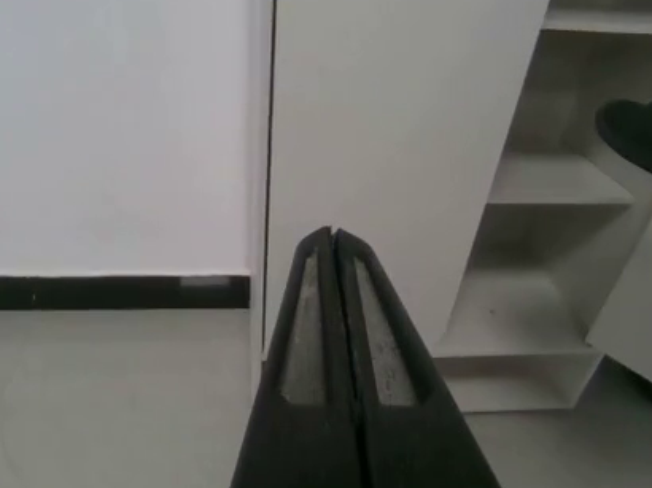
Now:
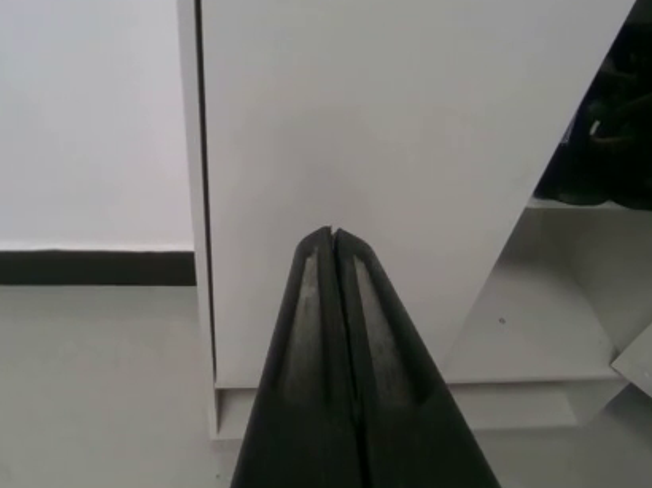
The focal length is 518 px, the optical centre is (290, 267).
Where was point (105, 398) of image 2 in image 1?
[166, 392]
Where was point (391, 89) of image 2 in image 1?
[393, 106]
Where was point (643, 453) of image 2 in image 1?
[622, 423]
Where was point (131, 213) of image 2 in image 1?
[184, 242]
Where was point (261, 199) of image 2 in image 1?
[309, 186]
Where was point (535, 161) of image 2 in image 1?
[491, 155]
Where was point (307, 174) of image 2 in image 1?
[340, 167]
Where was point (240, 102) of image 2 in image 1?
[299, 116]
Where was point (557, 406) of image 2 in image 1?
[545, 388]
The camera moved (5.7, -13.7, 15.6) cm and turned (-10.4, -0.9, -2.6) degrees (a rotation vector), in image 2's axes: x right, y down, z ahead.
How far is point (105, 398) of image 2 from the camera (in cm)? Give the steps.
Same point in image 1: (166, 392)
Lens distortion: small
Without the rotation = (166, 392) rotated by (10.4, 0.9, 2.6) degrees = (174, 290)
Parallax in y = 290 − 398 = -108 px
Pixels from centre = 290 − 267 = 23 px
Depth = (focal length × move down − pixels from centre × move ahead) ÷ parallax = (518 × (-13.7) − 23 × 15.6) ÷ (-108) = (-7096.6 − 358.8) ÷ (-108) = -7455.4 ÷ (-108) = 69.0 cm
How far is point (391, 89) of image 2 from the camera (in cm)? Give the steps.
Same point in image 1: (393, 106)
Lens distortion: small
Without the rotation = (393, 106) rotated by (10.4, 0.9, 2.6) degrees = (420, 0)
Parallax in y = 0 − 89 = -89 px
Pixels from centre = 0 − 267 = -267 px
Depth = (focal length × move down − pixels from centre × move ahead) ÷ parallax = (518 × (-13.7) − (-267) × 15.6) ÷ (-89) = (-7096.6 − (-4165.2)) ÷ (-89) = -2931.4 ÷ (-89) = 32.9 cm
